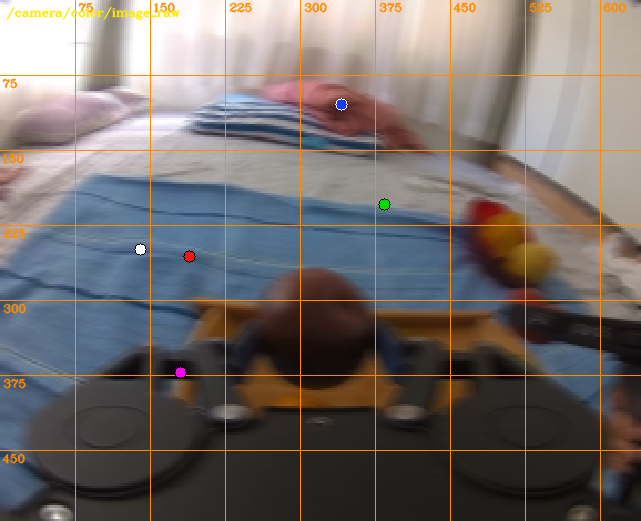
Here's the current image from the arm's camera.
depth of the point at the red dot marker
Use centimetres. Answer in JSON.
{"value_cm": 34.1}
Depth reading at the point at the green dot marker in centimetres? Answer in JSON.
{"value_cm": 68.2}
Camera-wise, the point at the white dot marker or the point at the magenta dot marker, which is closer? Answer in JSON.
{"value": "point at the magenta dot marker"}
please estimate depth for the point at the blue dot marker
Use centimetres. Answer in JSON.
{"value_cm": 95.2}
